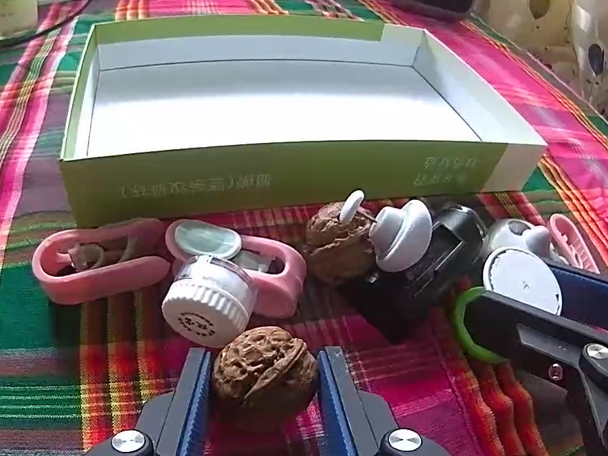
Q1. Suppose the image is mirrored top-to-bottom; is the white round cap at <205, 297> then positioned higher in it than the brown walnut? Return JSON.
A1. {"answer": "no"}

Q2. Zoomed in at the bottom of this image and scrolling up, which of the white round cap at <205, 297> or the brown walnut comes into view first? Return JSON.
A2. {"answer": "the brown walnut"}

